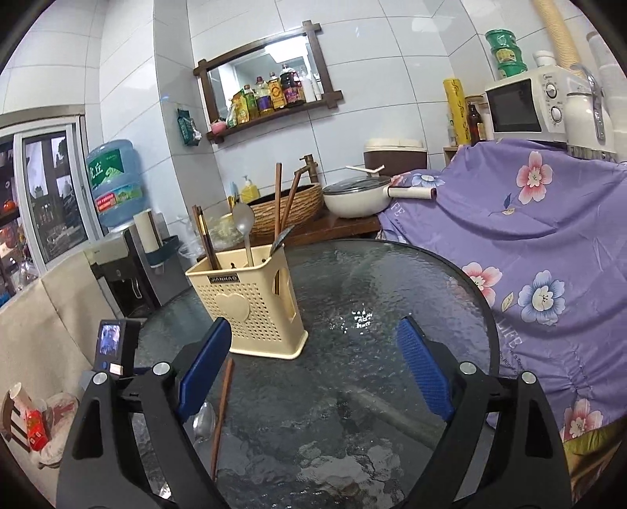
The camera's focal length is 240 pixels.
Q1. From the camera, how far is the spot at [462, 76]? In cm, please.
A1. The depth is 85.5cm.

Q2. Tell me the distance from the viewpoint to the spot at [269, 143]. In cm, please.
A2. About 122.5cm from the camera.

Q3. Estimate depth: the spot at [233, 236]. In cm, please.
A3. Depth: 103.7cm.

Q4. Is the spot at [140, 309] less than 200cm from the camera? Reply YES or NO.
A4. YES

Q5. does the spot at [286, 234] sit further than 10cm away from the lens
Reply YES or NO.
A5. YES

